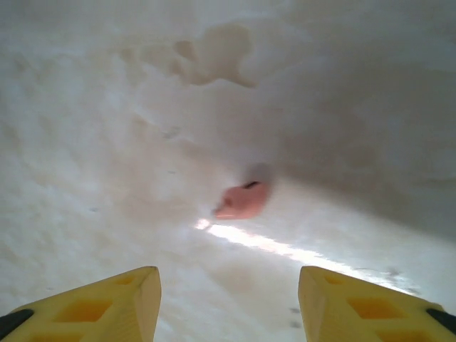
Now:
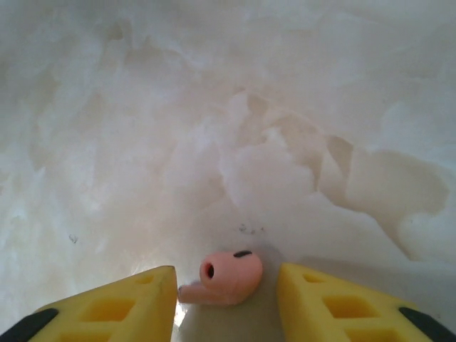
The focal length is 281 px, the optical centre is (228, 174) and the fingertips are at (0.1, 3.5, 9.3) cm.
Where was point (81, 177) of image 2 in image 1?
[73, 174]
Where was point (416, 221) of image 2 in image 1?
[244, 63]
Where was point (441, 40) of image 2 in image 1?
out of view
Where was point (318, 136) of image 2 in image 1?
[168, 49]
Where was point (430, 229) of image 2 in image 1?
[253, 61]
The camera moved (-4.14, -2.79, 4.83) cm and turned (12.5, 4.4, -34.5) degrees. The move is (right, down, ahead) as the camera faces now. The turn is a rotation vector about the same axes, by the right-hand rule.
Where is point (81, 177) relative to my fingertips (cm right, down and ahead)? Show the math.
Match in image 1: (73, 174)
Lens distortion: small
With the camera's turn undone = (73, 174) rotated by (-12.5, -4.4, 34.5) degrees = (57, 135)
Parallax in y = 135 - 177 = -42 px
Pixels from centre = 135 - 174 = -39 px
Depth = (focal length × move down - pixels from centre × move ahead) / parallax = (281 × (-2.79) - (-39) × 4.83) / (-42) = (-783.99 - (-188.37)) / (-42) = -595.62 / (-42) = 14.2 cm
Right of the camera = (x - centre x) × depth / focal length = (81 - 228) × 14.2 / 281 = -7.4 cm
Down from the camera = (y - centre y) × depth / focal length = (177 - 174) × 14.2 / 281 = 0.2 cm
Offset = (right, down, depth) - fingertips = (-7.4, 0.2, 14.2) - (0.1, 3.5, 9.3) = (-7.5, -3.3, 4.9) cm
Between the fingers? no
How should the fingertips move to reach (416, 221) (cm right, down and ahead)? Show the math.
Match in image 1: (244, 63)
Lens distortion: small
With the camera's turn undone = (244, 63) rotated by (-12.5, -4.4, 34.5) degrees = (262, 147)
Parallax in x = 262 - 416 = -154 px
Pixels from centre = 262 - 228 = 34 px
Depth = (focal length × move right - pixels from centre × move ahead) / parallax = (281 × (-4.14) - 34 × 4.83) / (-154) = (-1163.34 - 164.22) / (-154) = -1327.56 / (-154) = 8.6 cm
Right of the camera = (x - centre x) × depth / focal length = (416 - 228) × 8.6 / 281 = 5.8 cm
Down from the camera = (y - centre y) × depth / focal length = (221 - 174) × 8.6 / 281 = 1.4 cm
Offset = (right, down, depth) - fingertips = (5.8, 1.4, 8.6) - (0.1, 3.5, 9.3) = (5.7, -2.1, -0.7) cm
Between the fingers? no
